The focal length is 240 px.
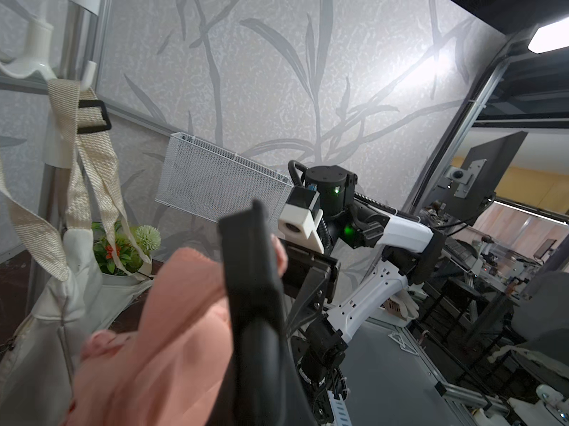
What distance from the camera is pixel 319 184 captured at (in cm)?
32.7

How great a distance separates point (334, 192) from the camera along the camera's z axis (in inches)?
13.00

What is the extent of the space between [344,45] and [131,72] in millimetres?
595

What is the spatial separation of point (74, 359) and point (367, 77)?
843mm

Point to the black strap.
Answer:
(253,276)

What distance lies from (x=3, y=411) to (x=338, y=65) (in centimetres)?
85.5

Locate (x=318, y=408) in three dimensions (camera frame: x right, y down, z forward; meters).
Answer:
(0.072, 0.403, 0.537)

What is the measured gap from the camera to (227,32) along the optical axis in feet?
2.061

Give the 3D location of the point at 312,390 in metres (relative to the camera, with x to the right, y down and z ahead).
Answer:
(0.060, 0.385, 0.564)

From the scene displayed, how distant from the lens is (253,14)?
625 millimetres

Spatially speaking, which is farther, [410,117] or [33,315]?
[410,117]

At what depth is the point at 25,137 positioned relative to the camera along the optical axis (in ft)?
1.584

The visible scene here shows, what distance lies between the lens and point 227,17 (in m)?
0.618

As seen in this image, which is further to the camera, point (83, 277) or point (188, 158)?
point (188, 158)

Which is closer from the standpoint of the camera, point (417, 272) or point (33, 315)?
point (33, 315)

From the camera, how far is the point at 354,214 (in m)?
0.385

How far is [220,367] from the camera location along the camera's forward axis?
0.115m

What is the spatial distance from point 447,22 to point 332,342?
0.845 meters
